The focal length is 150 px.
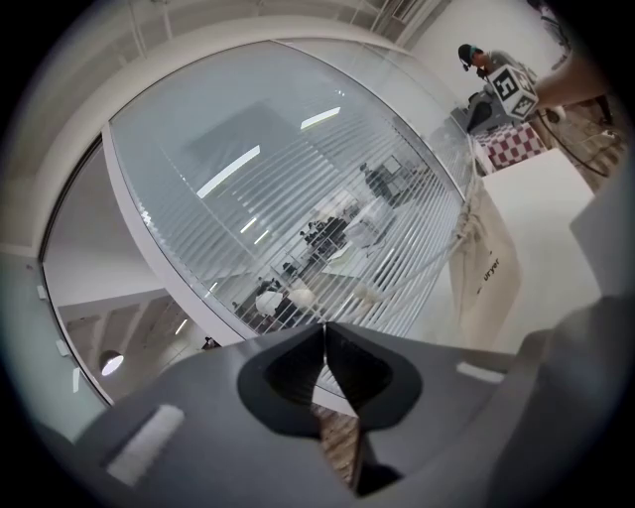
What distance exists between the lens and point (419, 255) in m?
0.466

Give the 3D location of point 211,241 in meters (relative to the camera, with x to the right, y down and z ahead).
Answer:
(-0.262, -0.028, 0.319)

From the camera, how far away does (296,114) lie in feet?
1.393

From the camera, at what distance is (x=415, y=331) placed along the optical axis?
367mm

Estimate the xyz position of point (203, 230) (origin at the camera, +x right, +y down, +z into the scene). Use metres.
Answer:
(-0.285, -0.056, 0.314)

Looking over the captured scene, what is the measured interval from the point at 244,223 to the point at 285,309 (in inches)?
9.39

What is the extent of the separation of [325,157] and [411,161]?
0.408 m

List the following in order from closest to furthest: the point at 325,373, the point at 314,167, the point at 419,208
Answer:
the point at 325,373, the point at 314,167, the point at 419,208

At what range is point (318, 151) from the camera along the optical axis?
1.430 ft

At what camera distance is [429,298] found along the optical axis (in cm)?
41.8

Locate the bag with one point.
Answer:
(486, 268)

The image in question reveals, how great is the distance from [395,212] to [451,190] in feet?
1.566

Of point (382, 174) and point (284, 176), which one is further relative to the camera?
point (382, 174)

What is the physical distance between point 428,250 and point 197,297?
0.708m

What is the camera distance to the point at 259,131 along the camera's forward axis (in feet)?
1.263

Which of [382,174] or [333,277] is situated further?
[382,174]

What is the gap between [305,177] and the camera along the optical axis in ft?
1.359

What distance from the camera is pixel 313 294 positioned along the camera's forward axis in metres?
0.381
